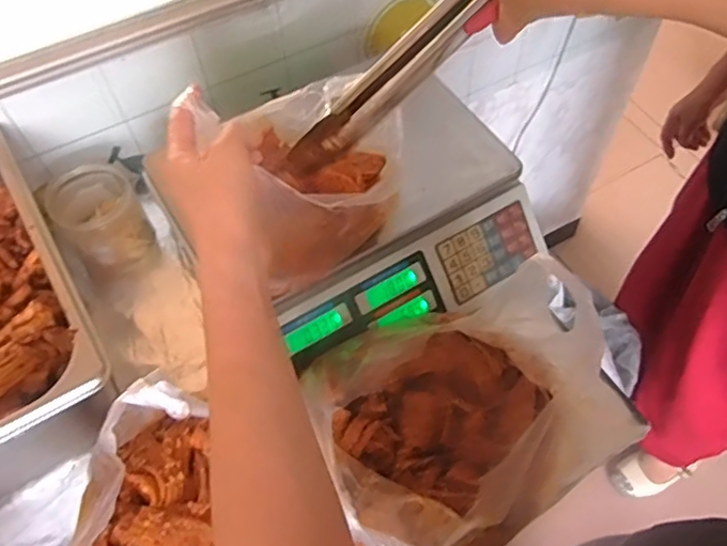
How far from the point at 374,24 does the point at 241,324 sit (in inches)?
22.01

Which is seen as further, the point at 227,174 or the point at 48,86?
the point at 48,86

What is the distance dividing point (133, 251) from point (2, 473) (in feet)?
0.822

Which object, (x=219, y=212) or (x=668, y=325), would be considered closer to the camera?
(x=219, y=212)

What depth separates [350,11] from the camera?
2.467ft

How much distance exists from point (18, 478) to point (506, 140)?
882 mm

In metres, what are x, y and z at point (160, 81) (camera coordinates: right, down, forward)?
(-0.217, -0.205, 0.680)

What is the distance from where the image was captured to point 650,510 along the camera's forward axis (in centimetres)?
146.6

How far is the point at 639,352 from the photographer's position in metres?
1.097

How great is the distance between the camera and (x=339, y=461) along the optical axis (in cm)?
51.0

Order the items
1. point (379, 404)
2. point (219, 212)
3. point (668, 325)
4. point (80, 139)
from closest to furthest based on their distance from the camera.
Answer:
point (219, 212) → point (379, 404) → point (80, 139) → point (668, 325)

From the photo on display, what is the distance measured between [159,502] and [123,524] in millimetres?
33

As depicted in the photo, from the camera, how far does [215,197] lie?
37.5 centimetres

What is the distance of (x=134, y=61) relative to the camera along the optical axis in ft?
2.158

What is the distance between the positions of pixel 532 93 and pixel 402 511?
2.653 feet

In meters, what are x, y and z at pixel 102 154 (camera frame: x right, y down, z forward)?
(-0.298, -0.135, 0.726)

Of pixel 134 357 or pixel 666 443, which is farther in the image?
pixel 666 443

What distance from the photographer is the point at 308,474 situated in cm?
32.7

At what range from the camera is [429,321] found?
0.587m

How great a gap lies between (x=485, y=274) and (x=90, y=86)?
454 mm

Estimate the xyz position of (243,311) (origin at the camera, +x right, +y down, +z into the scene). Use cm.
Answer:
(-6.8, 2.2, 35.3)

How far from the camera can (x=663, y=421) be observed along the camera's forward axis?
3.723ft

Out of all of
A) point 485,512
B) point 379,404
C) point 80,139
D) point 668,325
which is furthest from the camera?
point 668,325
